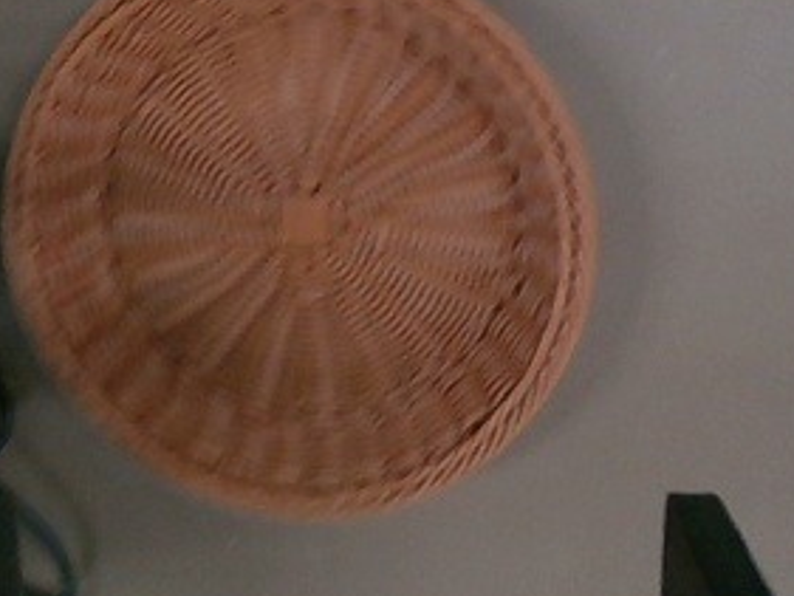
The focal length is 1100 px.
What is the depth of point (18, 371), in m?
0.621
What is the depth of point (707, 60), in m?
0.558
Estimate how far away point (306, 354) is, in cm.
58.9
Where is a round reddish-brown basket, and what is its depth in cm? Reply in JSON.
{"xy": [298, 230], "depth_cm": 57.6}
